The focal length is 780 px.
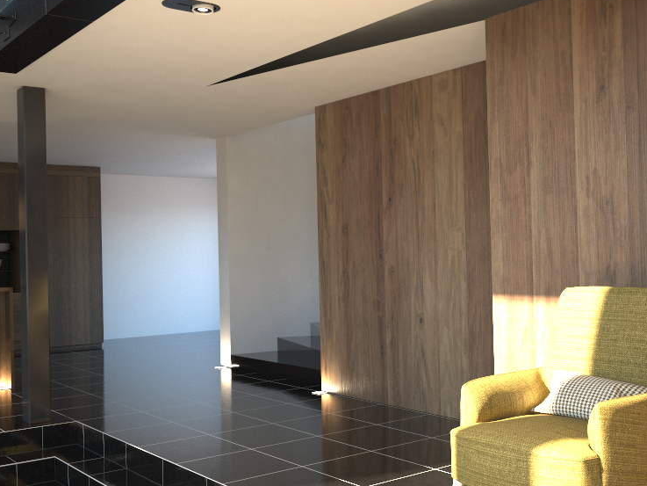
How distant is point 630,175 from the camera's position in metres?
4.04

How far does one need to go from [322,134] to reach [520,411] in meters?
4.06

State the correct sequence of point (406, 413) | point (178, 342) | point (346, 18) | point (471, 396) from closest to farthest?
point (471, 396)
point (346, 18)
point (406, 413)
point (178, 342)

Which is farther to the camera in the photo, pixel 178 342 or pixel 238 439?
pixel 178 342

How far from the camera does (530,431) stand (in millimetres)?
3348

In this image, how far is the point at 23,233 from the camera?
6.14m

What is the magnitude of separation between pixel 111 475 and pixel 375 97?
147 inches

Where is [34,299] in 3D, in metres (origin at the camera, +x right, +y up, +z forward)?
(-2.31, -0.45, 6.12)

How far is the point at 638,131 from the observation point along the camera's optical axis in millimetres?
4009

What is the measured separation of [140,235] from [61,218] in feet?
6.20

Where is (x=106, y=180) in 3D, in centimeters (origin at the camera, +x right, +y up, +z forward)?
(-354, 102, 1256)

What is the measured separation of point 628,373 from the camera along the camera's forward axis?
3699mm

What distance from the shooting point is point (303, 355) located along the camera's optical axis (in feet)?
27.7

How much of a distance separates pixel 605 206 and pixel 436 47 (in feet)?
6.03

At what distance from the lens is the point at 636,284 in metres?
4.03

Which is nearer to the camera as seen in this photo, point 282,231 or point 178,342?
point 282,231

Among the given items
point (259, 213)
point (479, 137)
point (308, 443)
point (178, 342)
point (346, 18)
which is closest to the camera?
point (346, 18)

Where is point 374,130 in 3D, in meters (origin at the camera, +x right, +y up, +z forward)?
(0.44, 0.97, 6.75)

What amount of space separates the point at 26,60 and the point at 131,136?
3.55 meters

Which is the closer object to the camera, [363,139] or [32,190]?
[32,190]

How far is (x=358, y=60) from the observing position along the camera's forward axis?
5674mm

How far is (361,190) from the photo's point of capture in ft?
22.6

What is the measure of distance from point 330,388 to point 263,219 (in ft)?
8.92
